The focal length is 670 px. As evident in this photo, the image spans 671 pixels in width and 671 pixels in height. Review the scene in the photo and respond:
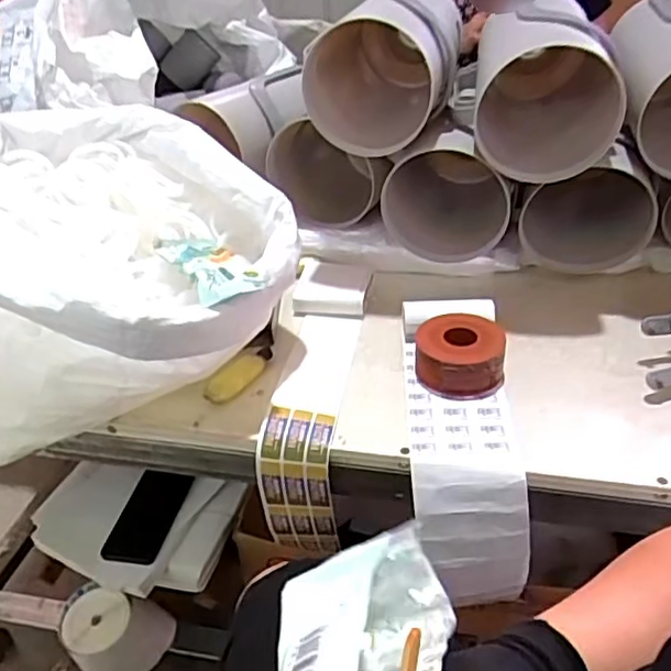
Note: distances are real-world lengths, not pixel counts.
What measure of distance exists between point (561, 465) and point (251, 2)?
140.4 cm

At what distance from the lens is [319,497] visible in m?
0.689

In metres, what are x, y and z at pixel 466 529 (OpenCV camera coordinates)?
(0.126, 0.186, 0.636)

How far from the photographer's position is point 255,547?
0.906 meters

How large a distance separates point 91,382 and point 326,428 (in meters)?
0.237

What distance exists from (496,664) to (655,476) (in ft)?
1.301

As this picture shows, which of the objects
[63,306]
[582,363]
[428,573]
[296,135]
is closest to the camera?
[428,573]

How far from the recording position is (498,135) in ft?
2.797

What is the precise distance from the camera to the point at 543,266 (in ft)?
3.020

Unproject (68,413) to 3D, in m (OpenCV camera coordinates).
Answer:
(-0.268, 0.078, 0.678)

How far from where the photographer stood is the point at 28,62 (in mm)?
1261

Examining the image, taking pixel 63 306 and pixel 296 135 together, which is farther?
pixel 296 135

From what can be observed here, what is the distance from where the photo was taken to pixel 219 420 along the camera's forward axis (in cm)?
72.0

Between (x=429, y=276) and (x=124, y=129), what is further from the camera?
(x=429, y=276)

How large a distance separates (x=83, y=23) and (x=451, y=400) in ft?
3.177

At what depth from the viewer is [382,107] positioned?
0.937 m

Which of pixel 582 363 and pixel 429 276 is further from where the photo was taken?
pixel 429 276

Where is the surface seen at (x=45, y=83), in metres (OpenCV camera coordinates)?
(-0.464, -0.404, 1.085)

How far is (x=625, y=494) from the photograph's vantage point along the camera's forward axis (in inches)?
24.40

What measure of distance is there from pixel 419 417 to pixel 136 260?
0.375 metres

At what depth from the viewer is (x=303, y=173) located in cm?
106.8

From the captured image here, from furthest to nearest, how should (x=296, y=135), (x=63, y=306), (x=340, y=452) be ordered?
(x=296, y=135), (x=340, y=452), (x=63, y=306)

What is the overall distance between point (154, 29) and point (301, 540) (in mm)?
1441
